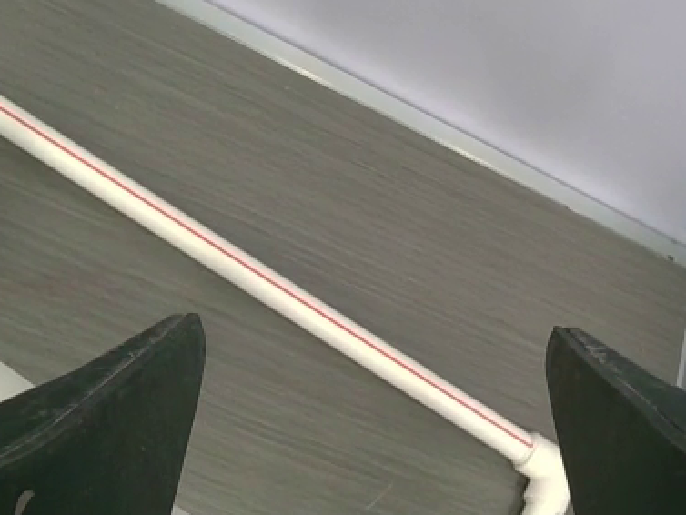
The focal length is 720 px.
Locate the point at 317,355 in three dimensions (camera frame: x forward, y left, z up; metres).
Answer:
(0.559, 0.019, -0.076)

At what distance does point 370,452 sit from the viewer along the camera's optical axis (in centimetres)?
54.4

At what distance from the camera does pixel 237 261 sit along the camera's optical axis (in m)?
0.544

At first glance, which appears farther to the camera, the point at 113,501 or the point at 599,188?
the point at 599,188

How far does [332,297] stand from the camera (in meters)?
0.579

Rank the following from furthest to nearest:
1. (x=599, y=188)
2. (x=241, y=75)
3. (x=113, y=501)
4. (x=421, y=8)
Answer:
(x=599, y=188), (x=241, y=75), (x=421, y=8), (x=113, y=501)

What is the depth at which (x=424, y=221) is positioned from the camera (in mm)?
626

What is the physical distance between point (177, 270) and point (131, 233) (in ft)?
0.146

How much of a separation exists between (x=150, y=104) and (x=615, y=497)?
0.554 metres

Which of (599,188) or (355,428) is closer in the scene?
(355,428)

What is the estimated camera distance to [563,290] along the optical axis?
0.640 meters

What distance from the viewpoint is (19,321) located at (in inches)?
20.15

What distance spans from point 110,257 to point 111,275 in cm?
1.4

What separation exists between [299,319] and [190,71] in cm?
23.8

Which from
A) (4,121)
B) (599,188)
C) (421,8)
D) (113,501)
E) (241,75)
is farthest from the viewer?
(599,188)

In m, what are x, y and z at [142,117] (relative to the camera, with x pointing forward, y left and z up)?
(0.589, 0.162, 0.114)

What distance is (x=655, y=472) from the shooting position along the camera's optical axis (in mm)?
88

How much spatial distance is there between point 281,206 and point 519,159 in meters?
0.242

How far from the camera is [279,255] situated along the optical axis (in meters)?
0.579

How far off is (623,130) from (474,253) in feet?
0.560

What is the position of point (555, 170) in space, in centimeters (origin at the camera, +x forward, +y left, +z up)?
(68.1, -20.7, 8.5)

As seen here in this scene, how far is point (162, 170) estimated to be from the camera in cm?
57.8

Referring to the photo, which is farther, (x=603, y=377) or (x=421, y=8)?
(x=421, y=8)
